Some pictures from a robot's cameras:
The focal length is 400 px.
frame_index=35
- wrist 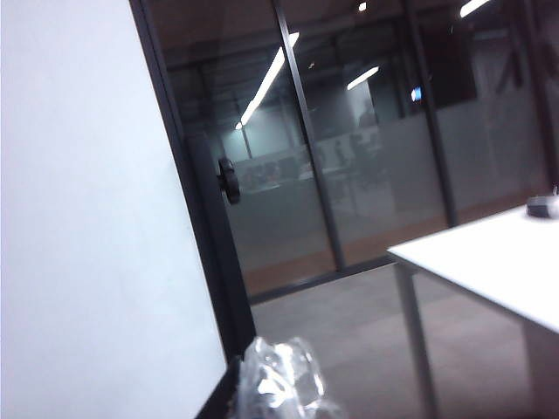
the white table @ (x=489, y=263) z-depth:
89 centimetres
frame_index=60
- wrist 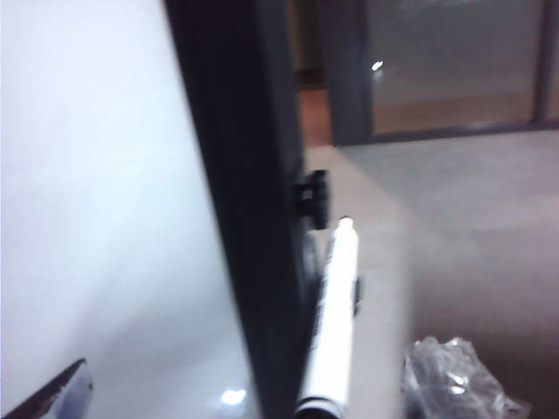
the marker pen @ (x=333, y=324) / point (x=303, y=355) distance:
3 centimetres
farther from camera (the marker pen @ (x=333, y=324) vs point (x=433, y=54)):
point (x=433, y=54)
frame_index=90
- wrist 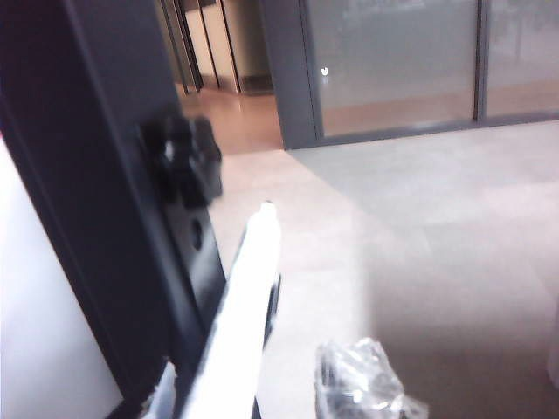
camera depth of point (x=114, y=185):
9 centimetres
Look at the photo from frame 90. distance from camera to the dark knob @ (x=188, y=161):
10 centimetres
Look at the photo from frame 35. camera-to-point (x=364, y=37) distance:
282 centimetres
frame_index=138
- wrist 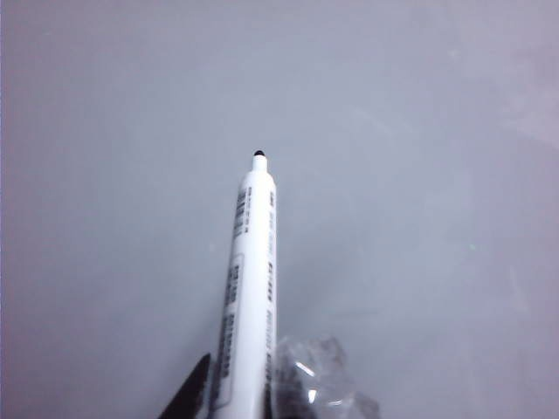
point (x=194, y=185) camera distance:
31 centimetres
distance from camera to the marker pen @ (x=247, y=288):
10 centimetres
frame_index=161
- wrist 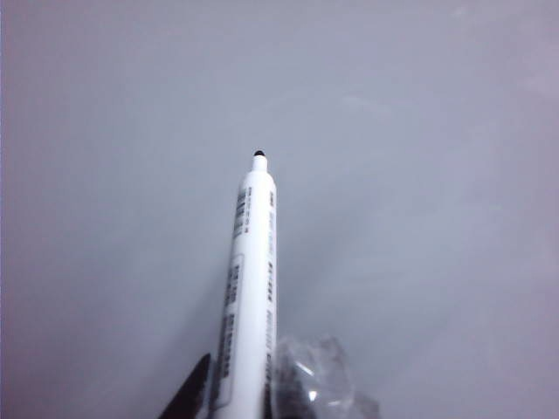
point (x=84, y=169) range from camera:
31 centimetres
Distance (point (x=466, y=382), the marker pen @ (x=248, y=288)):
24 centimetres
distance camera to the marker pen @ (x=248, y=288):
10 centimetres
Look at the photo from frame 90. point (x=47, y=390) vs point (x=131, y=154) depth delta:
6 centimetres
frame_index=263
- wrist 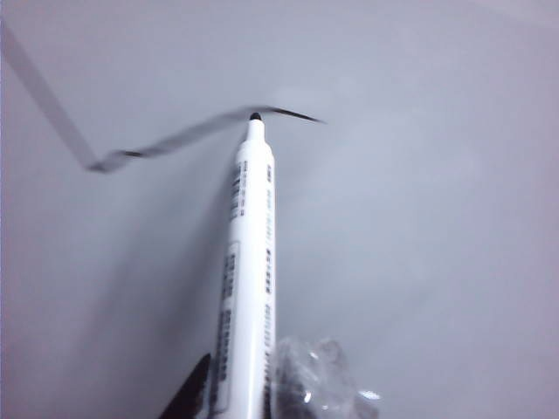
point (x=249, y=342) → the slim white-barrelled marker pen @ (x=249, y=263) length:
2 centimetres
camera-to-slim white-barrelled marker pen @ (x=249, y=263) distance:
11 centimetres
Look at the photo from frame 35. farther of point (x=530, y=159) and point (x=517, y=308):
point (x=530, y=159)
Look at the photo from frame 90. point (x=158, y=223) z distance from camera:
10 centimetres
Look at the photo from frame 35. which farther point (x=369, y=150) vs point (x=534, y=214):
point (x=369, y=150)
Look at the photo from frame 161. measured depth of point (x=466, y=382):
28 centimetres
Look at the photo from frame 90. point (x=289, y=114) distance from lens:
208 centimetres
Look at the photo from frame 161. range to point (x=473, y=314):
25 centimetres
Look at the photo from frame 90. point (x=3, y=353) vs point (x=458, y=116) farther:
point (x=458, y=116)
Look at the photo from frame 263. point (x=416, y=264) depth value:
20 centimetres
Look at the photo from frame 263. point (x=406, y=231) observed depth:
19 centimetres
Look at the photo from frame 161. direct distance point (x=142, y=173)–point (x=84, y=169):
5 centimetres
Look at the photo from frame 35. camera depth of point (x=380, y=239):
308 centimetres
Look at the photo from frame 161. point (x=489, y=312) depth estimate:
25 centimetres
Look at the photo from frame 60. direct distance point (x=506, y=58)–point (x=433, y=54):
39 centimetres
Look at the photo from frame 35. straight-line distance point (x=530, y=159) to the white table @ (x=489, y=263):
223 centimetres
